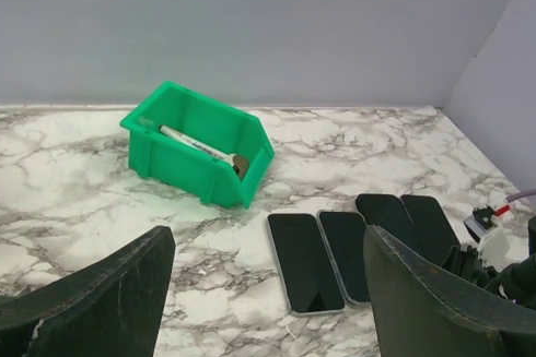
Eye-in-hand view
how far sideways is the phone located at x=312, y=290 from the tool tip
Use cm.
3.5 cm to the right
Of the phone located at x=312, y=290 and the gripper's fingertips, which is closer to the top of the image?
the gripper's fingertips
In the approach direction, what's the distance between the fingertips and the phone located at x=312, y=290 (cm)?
14.4 cm
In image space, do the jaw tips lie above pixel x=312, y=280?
yes
